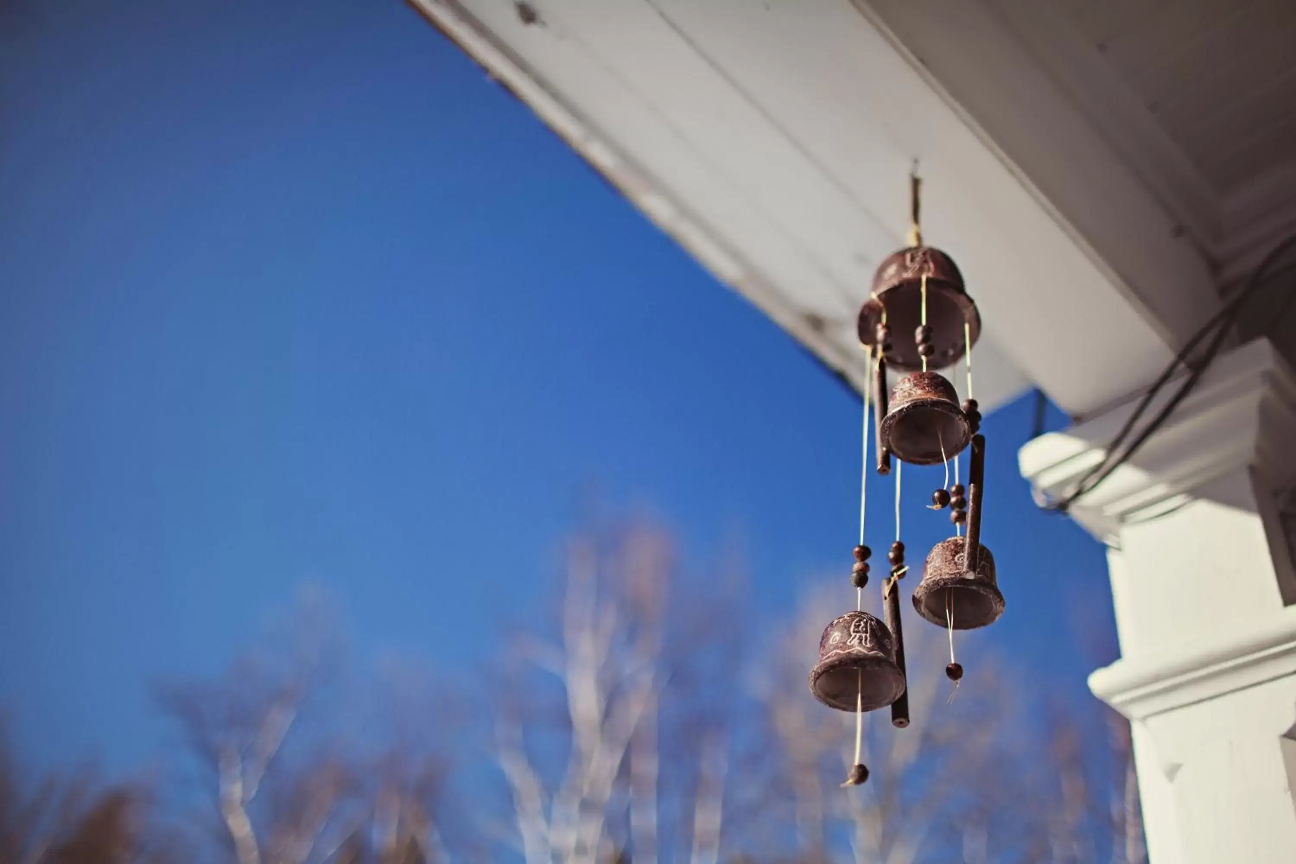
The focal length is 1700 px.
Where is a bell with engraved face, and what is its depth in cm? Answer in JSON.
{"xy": [910, 312], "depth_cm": 104.2}
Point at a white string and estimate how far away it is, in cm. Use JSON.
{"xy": [863, 473], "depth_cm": 94.9}
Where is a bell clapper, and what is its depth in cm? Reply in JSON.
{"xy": [859, 737], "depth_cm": 85.0}
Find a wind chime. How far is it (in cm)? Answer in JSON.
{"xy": [914, 438], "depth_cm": 94.7}
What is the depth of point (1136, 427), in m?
1.142
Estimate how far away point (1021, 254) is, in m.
1.117
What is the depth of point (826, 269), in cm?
124.3
